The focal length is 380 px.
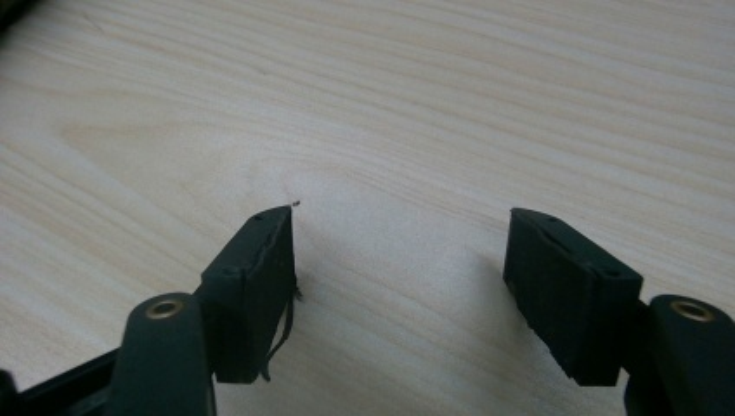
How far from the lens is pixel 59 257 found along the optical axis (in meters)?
0.115

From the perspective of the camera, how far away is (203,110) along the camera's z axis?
145mm

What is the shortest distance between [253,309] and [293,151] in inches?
3.22

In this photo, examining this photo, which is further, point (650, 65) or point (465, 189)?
point (650, 65)

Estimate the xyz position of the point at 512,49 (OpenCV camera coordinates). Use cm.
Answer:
(6.3, -6.8, 16.2)

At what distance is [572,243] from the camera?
73mm

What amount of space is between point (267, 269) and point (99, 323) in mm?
70

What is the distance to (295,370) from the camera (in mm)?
98

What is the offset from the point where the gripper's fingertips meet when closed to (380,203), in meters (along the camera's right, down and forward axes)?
(-0.004, -0.008, 0.011)

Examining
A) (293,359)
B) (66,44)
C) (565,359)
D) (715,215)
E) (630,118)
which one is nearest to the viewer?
(565,359)

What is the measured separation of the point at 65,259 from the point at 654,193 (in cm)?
18.9

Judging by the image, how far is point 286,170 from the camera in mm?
130

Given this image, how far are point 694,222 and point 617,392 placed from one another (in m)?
0.070

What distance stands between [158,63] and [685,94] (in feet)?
0.706

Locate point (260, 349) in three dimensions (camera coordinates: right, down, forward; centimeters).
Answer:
(-1.8, 2.5, 6.5)

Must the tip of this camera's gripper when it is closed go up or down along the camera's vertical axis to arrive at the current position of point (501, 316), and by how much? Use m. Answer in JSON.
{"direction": "down", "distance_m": 0.024}

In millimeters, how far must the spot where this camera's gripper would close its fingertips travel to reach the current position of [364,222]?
12

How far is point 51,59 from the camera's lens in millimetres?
161

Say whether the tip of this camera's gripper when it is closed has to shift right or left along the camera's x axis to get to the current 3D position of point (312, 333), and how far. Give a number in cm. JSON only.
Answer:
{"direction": "left", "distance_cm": 2.4}

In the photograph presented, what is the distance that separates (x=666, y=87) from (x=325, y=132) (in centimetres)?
13.7

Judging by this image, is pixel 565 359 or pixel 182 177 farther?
pixel 182 177

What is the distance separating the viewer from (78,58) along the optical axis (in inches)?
6.37

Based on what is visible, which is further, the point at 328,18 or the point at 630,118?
the point at 328,18

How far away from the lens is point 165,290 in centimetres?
10.9

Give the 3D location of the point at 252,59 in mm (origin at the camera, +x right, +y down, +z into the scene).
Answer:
(-49, -63, 160)

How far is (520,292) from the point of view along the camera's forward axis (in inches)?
3.58

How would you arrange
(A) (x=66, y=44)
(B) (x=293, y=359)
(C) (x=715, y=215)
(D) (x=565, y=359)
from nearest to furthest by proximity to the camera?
(D) (x=565, y=359), (B) (x=293, y=359), (C) (x=715, y=215), (A) (x=66, y=44)
